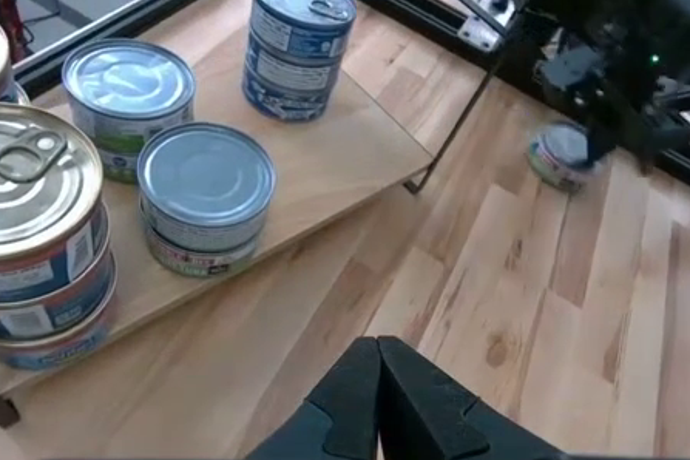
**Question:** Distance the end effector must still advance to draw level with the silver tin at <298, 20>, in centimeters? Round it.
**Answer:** 33 cm.

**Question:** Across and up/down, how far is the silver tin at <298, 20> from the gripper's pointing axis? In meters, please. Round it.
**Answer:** Left 0.04 m and up 0.11 m.

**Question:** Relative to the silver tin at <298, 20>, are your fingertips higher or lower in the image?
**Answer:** Lower.

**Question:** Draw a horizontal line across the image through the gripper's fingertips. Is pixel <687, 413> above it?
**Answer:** No.

